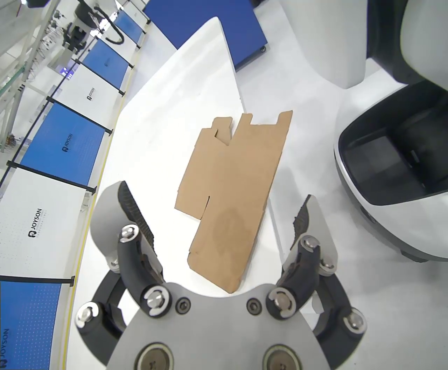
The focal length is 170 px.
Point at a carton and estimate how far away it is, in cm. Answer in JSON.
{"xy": [230, 189], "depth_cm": 23.0}
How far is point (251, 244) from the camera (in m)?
0.189
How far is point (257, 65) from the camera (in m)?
1.370
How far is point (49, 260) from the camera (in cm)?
193.9
